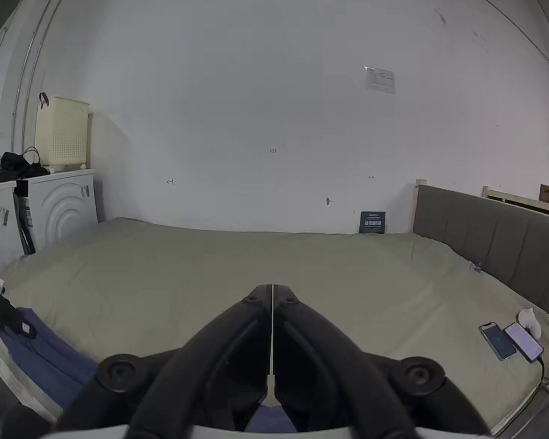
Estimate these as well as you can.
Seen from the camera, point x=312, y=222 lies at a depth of 126.1 cm.
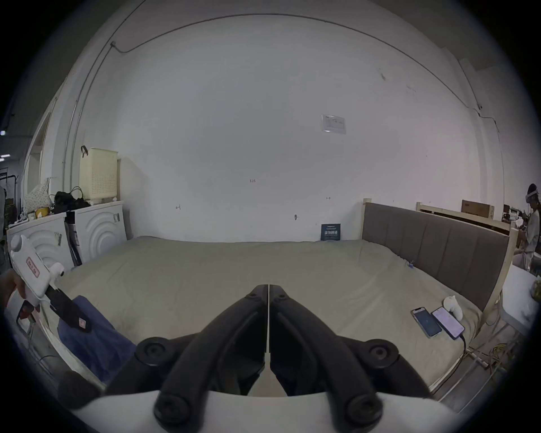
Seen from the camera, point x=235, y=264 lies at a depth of 80.4 cm.
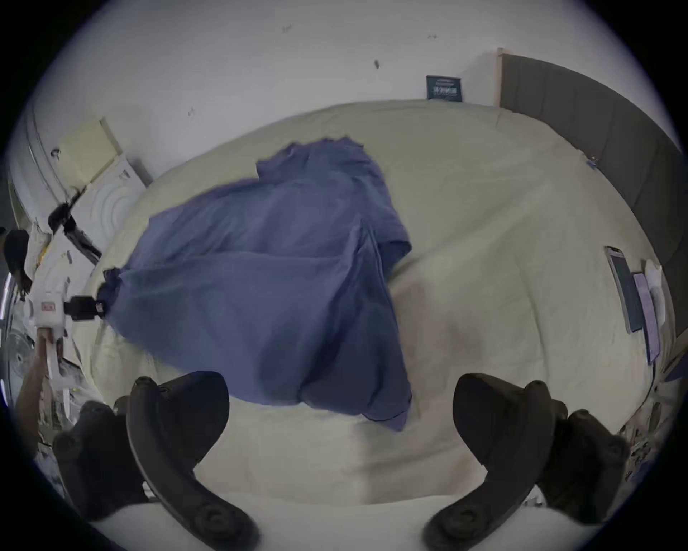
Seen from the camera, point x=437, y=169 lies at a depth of 25.8 cm.
